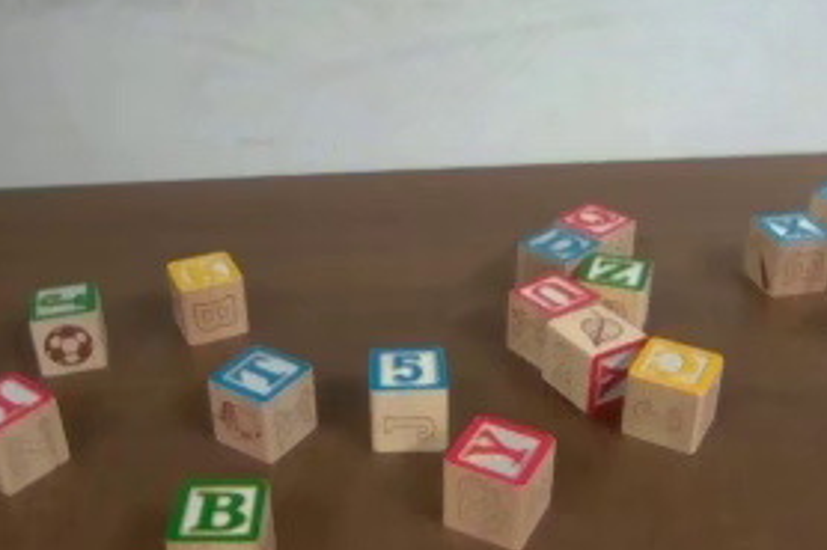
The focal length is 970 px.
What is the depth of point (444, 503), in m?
0.341
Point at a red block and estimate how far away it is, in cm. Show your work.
Pixel: (501, 483)
Endpoints: (479, 537), (514, 424)
Apparent size = sqrt((514 - 479)^2 + (537 - 424)^2) = 118 px
Real size: about 4.1 cm
Depth = focal length * real size / apparent size = 970 * 4.1 / 118 = 33.7 cm
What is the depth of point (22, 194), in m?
0.616
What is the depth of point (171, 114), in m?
0.605
